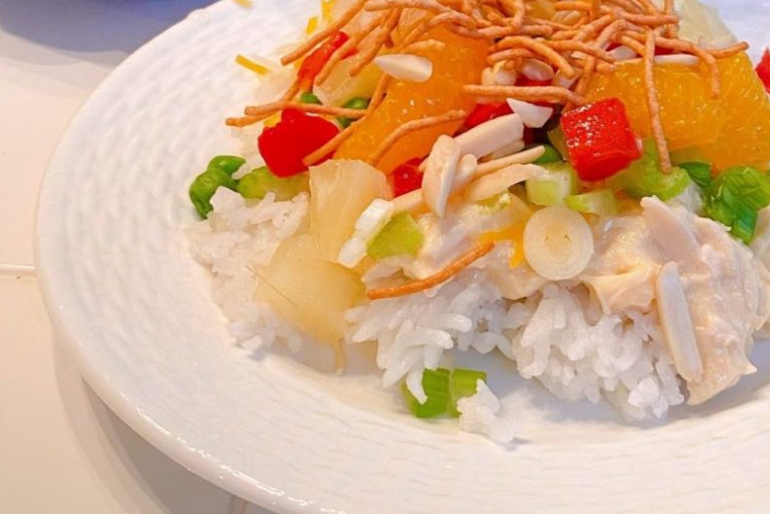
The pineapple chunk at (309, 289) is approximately 2 cm in width.
